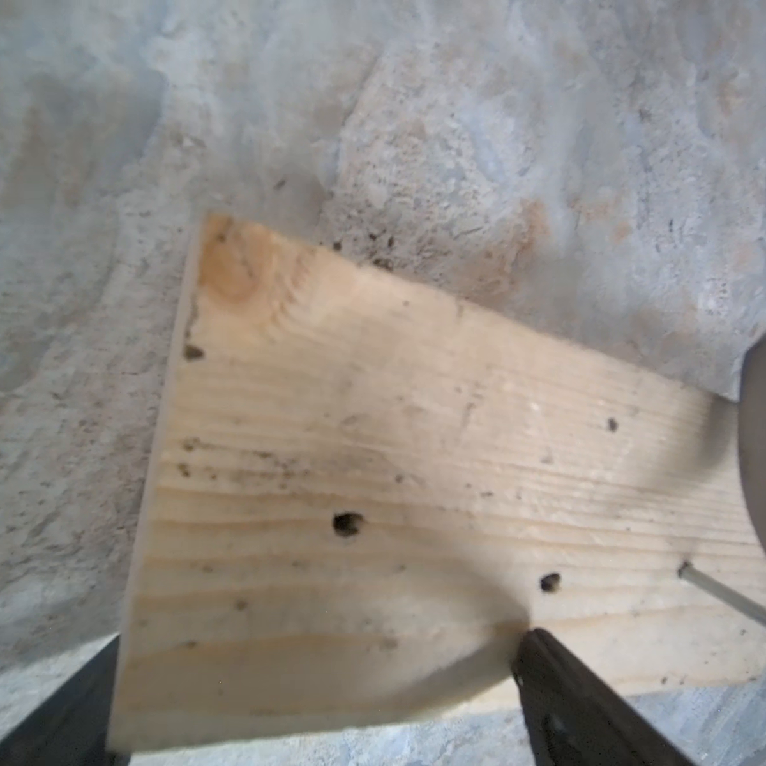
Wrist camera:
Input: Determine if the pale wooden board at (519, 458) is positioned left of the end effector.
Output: No
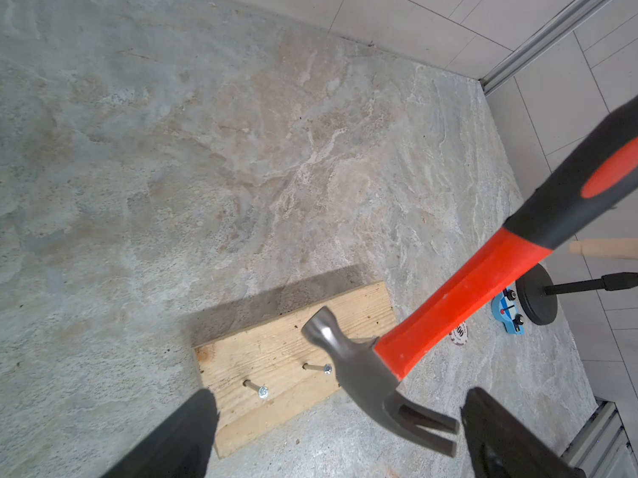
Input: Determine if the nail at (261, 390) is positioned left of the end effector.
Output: Yes
